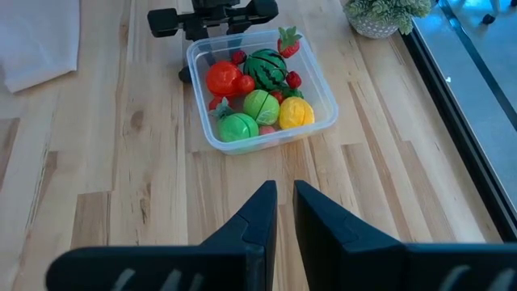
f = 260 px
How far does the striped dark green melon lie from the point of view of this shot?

About 379 millimeters.

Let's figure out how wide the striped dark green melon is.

Around 53 millimeters, I'd say.

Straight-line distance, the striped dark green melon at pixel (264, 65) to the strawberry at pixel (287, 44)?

Best guess: 49 millimeters.

